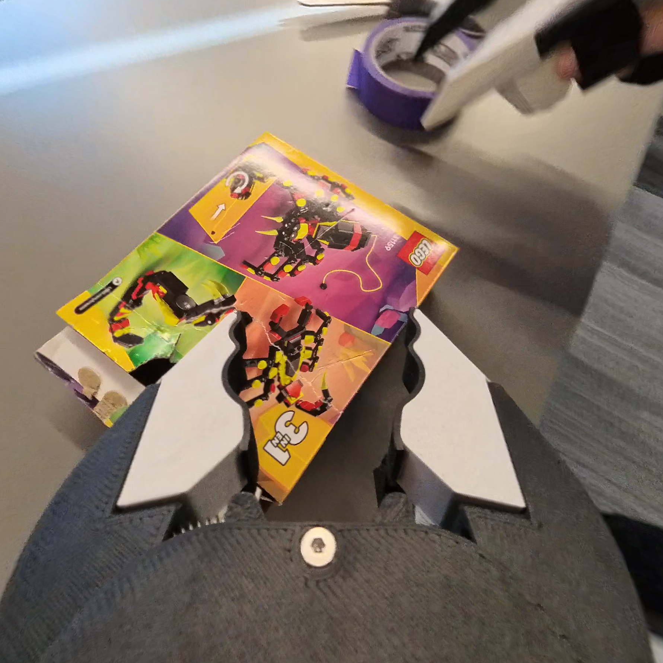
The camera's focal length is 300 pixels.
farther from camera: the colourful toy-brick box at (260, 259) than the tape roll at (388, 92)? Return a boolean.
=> False
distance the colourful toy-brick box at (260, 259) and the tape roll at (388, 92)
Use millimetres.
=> 185 mm
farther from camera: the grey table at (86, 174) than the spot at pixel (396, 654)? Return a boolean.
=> True
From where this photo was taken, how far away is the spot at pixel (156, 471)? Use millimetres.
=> 65 mm
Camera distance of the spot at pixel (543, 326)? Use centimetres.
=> 20.2 cm
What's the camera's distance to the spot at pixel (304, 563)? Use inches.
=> 1.9 in
